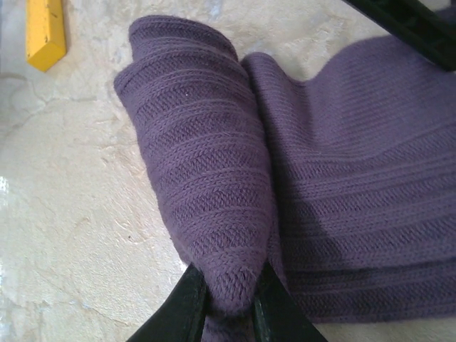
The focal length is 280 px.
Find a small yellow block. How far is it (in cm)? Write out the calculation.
Position in the image: (44, 32)
Opposite edges: (26, 35), (65, 35)
Apparent size = 65 - 26 = 39 px
Actual size ≈ 3.4 cm
Distance from the camera = focal length * actual size / apparent size = 280 * 3.4 / 39 = 24.4 cm
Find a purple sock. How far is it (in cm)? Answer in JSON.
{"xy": [199, 142], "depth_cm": 8.5}
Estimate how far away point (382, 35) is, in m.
0.12
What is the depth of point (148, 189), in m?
0.15
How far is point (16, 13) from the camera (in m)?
0.31
